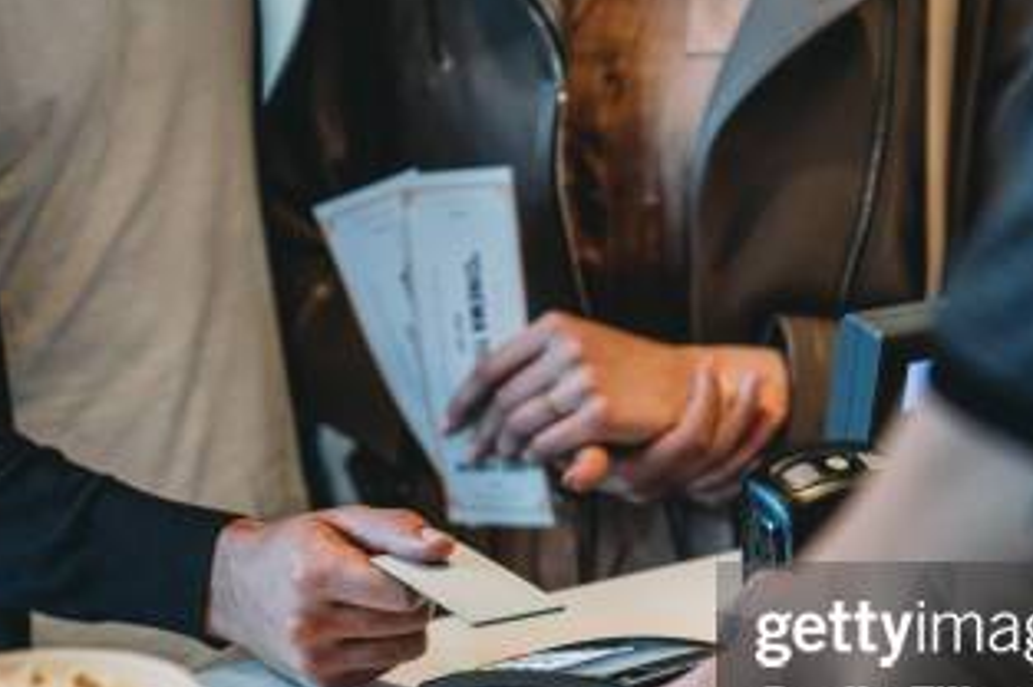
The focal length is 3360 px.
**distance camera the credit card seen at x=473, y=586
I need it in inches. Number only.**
57.9

